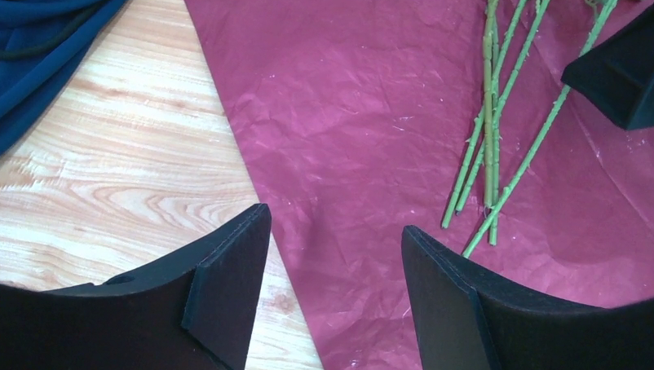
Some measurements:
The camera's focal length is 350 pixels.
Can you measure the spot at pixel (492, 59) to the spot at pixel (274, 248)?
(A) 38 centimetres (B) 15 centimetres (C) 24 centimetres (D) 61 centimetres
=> (C) 24 centimetres
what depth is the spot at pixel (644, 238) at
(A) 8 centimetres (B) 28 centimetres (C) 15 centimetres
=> (B) 28 centimetres
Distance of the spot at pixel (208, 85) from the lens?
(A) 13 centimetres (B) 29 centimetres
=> (B) 29 centimetres
